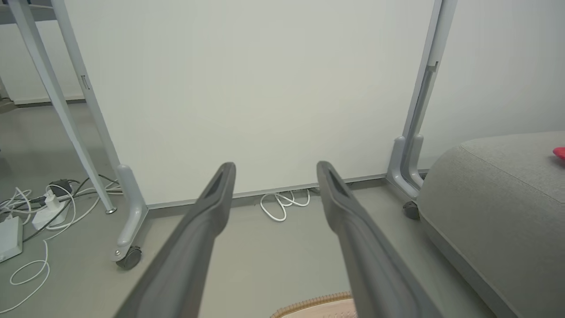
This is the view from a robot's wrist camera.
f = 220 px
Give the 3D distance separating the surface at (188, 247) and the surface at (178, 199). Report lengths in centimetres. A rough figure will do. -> 79
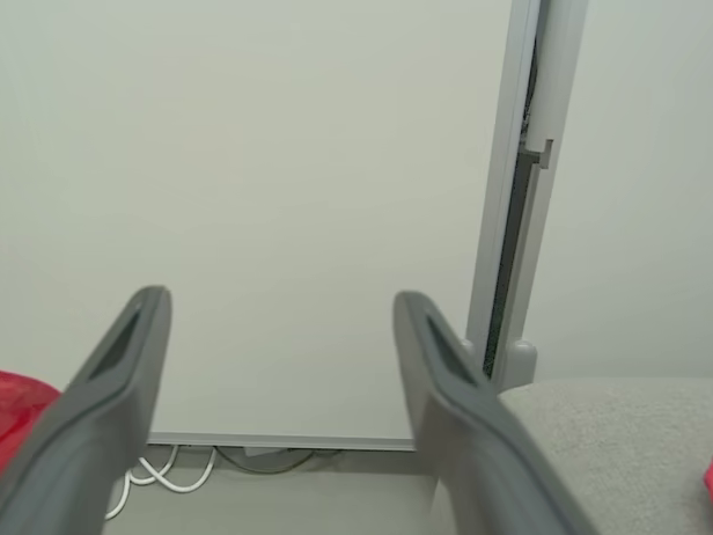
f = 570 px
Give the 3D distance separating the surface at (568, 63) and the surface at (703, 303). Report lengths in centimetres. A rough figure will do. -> 37
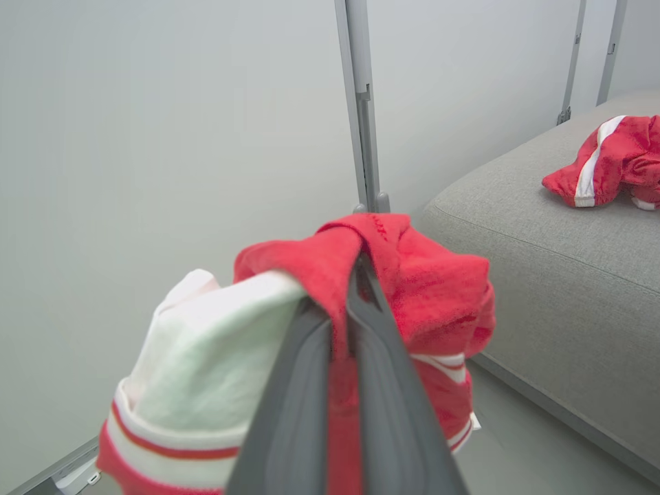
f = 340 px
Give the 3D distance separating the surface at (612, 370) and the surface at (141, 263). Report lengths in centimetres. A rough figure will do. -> 68
